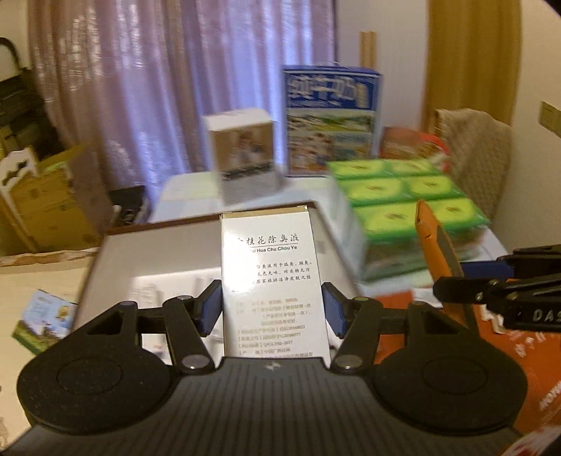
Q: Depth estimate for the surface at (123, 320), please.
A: 7.4 centimetres
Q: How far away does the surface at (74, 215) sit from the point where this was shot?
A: 85.6 centimetres
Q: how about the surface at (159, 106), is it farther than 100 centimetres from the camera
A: yes
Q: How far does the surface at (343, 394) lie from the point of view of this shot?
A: 4.8 centimetres
